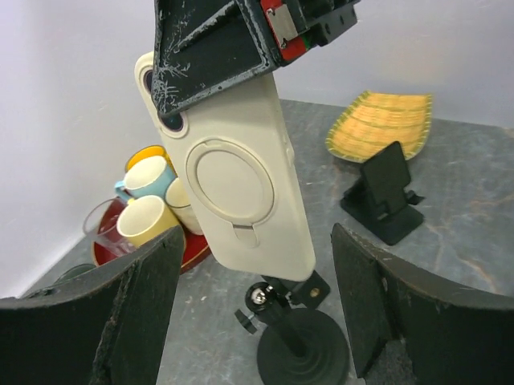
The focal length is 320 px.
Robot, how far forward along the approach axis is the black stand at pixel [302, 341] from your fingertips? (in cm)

1.9 cm

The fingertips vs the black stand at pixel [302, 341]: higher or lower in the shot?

higher

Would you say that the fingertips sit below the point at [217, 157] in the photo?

yes

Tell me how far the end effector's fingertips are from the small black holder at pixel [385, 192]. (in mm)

311 mm

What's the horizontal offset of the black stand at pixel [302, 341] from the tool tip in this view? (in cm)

4.9 cm right

